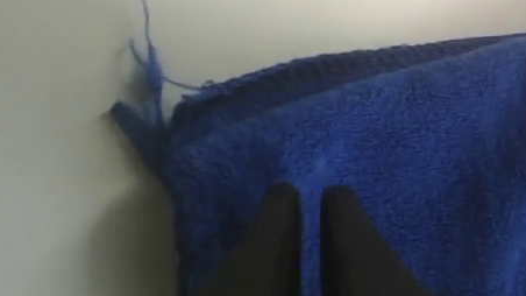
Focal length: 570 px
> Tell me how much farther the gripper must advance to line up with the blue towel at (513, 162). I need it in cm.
5.5cm along the approach axis.
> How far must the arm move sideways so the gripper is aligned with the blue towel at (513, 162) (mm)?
Should be 64mm to the right.
